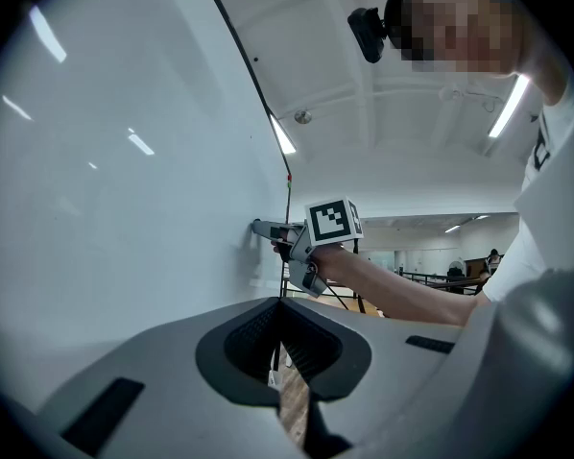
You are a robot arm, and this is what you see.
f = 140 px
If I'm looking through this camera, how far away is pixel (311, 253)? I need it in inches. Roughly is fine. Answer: 9 inches
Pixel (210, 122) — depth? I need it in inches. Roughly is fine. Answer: 6 inches
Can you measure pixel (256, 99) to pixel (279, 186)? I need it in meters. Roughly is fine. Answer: 0.28 meters
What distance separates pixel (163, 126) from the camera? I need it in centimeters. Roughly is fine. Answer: 9 centimeters
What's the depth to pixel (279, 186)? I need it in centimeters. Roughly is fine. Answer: 49 centimeters
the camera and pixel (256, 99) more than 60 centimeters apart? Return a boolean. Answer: False
